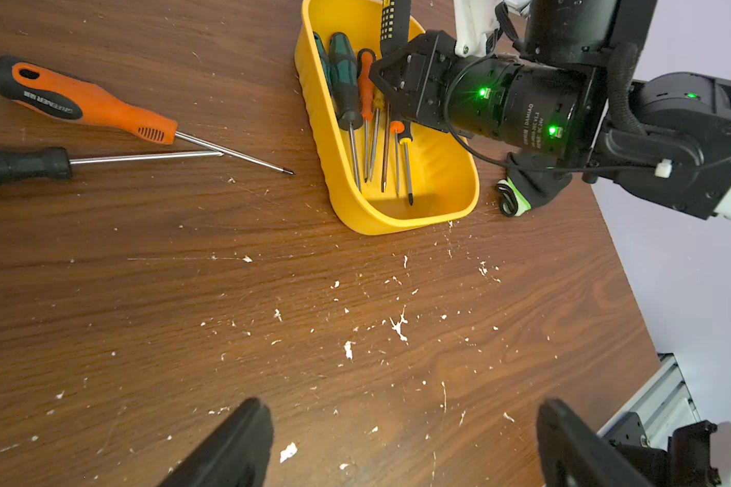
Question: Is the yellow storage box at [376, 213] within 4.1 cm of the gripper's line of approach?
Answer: No.

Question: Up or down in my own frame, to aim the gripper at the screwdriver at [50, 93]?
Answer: Up.

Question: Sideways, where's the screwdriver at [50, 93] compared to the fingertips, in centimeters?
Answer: 23.0 cm to the left.

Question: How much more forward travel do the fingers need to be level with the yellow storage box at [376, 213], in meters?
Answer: 0.199 m.

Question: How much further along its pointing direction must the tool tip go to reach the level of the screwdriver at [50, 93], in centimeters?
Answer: 17.4 cm.

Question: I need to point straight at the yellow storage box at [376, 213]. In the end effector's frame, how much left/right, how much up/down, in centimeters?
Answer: 2.0 cm to the left / 5.0 cm down.

